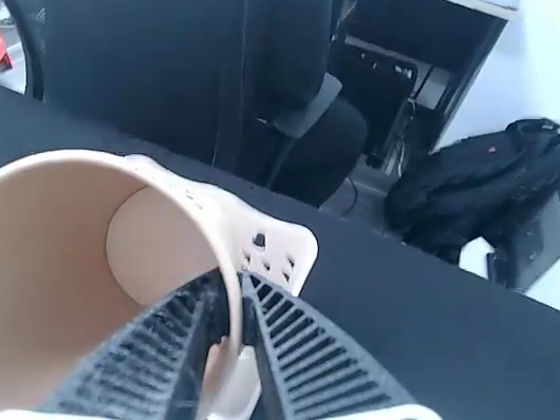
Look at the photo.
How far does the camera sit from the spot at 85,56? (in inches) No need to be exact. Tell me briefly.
The depth of the spot at 85,56 is 26 inches.
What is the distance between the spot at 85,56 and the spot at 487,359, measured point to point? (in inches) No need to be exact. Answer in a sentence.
The spot at 85,56 and the spot at 487,359 are 24 inches apart.
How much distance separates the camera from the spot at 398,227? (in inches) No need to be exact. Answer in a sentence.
Looking through the camera, the spot at 398,227 is about 61 inches away.
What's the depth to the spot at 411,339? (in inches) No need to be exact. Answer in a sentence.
The image puts the spot at 411,339 at a depth of 17 inches.
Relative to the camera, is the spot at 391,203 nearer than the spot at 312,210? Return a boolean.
false
